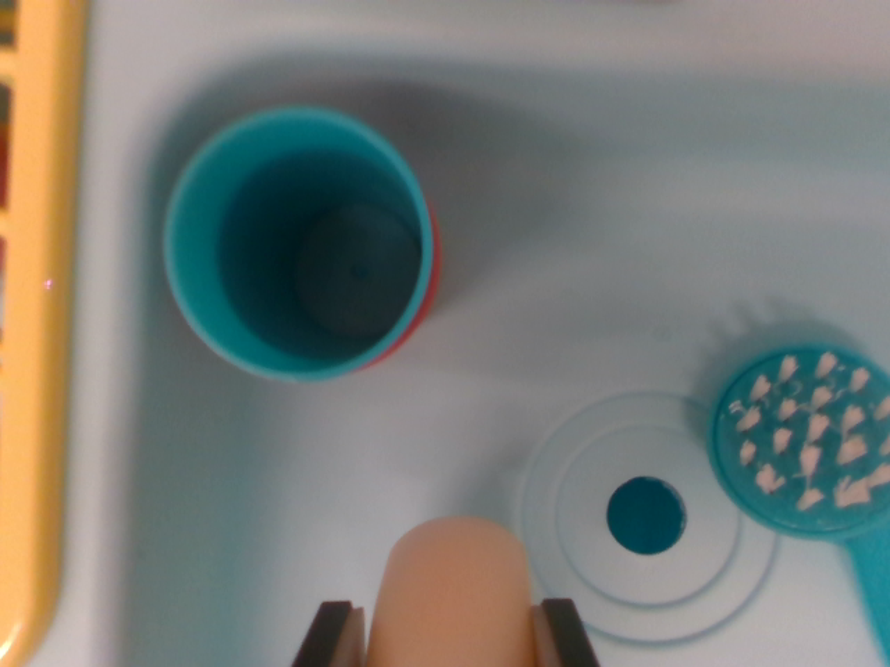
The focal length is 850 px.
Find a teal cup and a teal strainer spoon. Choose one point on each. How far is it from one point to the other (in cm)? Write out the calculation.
Teal cup: pixel (301, 236), depth ≈ 18.1 cm
Teal strainer spoon: pixel (798, 420), depth ≈ 17.9 cm
Gap across the image ≈ 11.2 cm
Depth gap = 18.1 - 17.9 = 0.2 cm
Straight-line distance = sqrt(gap across the image^2 + depth gap^2) = sqrt(11.2^2 + 0.2^2) = 11.2 cm
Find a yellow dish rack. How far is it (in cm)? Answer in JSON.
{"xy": [42, 66], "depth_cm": 13.3}
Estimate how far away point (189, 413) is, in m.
0.163
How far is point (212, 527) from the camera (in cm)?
17.9
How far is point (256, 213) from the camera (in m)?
0.156
